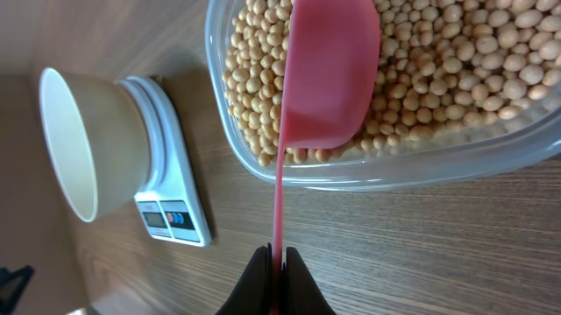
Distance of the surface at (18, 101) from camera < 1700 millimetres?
yes
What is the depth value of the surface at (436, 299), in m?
about 0.178 metres
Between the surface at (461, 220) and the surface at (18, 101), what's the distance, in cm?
about 117.6 centimetres
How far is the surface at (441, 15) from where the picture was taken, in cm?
about 11.9 centimetres
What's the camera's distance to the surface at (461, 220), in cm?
about 16.0 centimetres
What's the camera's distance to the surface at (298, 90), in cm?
about 10.4 centimetres
